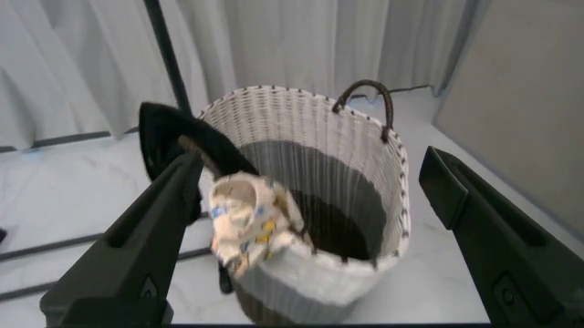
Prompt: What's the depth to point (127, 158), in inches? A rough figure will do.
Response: 48 in

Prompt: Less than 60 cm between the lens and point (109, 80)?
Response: no

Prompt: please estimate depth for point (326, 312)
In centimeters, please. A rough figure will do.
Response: 49 cm

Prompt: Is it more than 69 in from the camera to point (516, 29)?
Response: no

